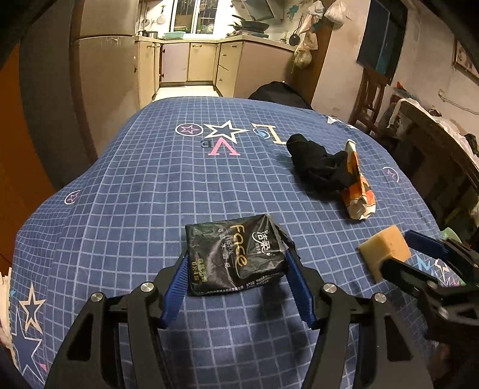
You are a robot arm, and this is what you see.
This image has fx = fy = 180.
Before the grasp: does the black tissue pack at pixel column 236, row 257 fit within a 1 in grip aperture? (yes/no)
no
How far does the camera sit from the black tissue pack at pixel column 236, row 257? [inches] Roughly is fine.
4
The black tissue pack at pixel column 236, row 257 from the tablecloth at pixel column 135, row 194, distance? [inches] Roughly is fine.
4
